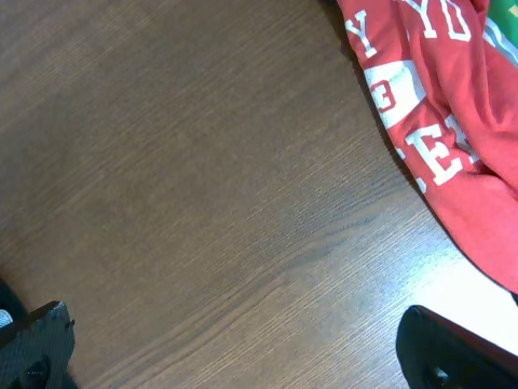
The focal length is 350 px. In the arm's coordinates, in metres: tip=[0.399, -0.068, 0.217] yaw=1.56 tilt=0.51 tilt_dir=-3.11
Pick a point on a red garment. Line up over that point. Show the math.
Red garment: pixel (504, 196)
Where the gripper would land: (240, 252)
Error right in the picture ~ 0.225 m
Error up in the picture ~ 0.050 m
Picture right, in the arm's axes = (cos(yaw), sin(yaw)) = (cos(1.56), sin(1.56)) = (0.011, 1.000)
Picture up, in the arm's axes = (-sin(yaw), cos(yaw)) = (-1.000, 0.011)
Move = error right * picture right + error up * picture up = 0.225 * (0.011, 1.000) + 0.050 * (-1.000, 0.011) = (-0.048, 0.226) m
Goal = tip + move = (0.399, -0.068) + (-0.048, 0.226) = (0.351, 0.158) m
Length of the move = sqrt((-0.048)**2 + 0.226**2) = 0.231 m
Lined up before the move (within 0.02 m)? 0.231 >= 0.02, so no
